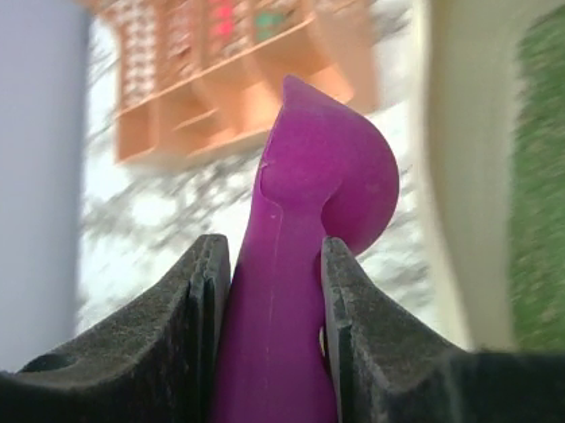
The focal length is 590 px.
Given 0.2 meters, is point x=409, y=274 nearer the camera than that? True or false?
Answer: false
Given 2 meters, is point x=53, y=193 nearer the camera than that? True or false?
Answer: true
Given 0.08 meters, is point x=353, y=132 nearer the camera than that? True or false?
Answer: false
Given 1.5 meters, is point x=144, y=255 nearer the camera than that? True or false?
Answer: true
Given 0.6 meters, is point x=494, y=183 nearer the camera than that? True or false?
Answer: true
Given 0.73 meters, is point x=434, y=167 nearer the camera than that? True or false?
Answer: true
